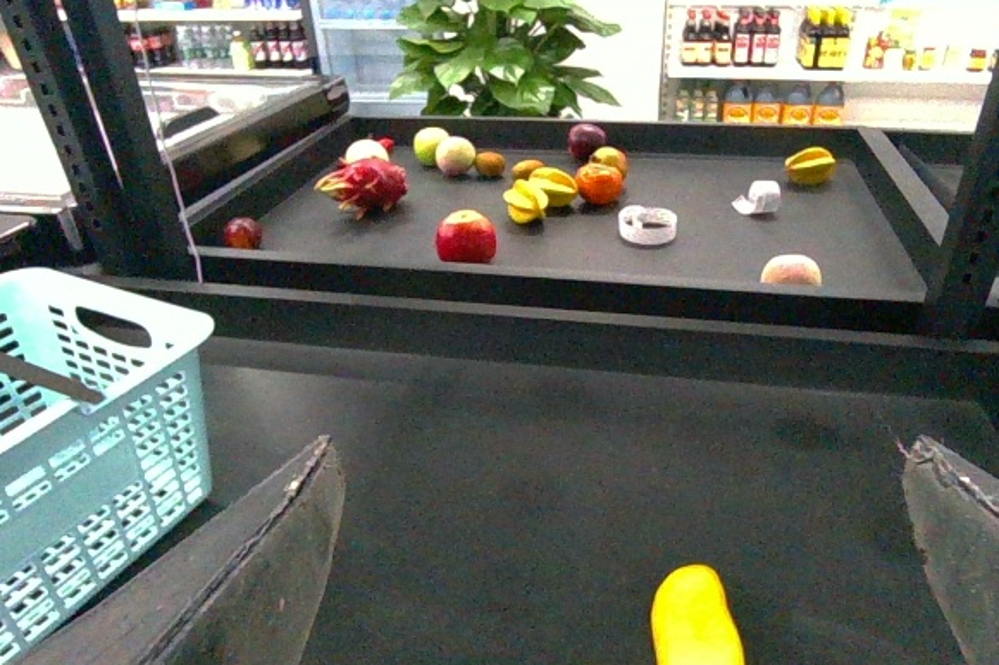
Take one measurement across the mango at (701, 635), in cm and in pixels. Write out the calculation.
True size ≈ 6.2 cm
Edge pixels: (653, 642), (737, 630)
Size in pixels = sqrt((737 - 653)^2 + (642 - 630)^2) = 85 px
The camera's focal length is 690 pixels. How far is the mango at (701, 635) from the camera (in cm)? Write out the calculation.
Depth = focal length * true size / size in pixels = 690 * 6.2 / 85 = 50.3 cm
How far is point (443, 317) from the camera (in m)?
0.860
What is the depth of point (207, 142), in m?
1.235
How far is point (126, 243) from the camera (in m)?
0.955
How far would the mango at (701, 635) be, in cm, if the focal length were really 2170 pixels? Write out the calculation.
Depth = focal length * true size / size in pixels = 2170 * 6.2 / 85 = 158.3 cm
